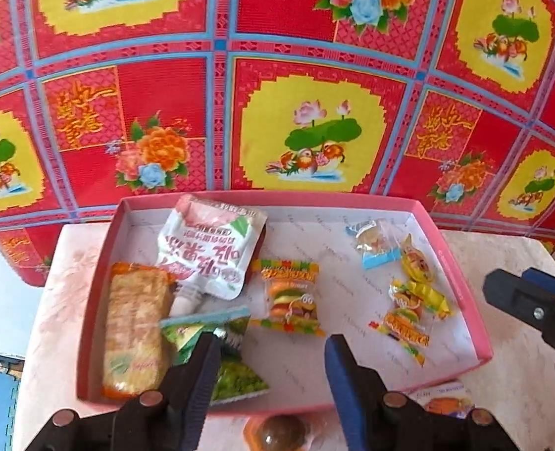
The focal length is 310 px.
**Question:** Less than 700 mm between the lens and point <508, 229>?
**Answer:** yes

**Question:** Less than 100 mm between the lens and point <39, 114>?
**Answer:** no

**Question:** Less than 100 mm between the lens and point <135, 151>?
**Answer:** no

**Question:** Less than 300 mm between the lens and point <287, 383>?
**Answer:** yes

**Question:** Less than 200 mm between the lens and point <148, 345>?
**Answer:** yes

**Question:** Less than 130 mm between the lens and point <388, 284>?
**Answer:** no

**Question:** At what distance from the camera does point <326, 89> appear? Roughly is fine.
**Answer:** The estimated depth of point <326, 89> from the camera is 202 mm.

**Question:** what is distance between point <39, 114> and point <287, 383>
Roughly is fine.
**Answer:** distance from point <39, 114> to point <287, 383> is roughly 273 mm

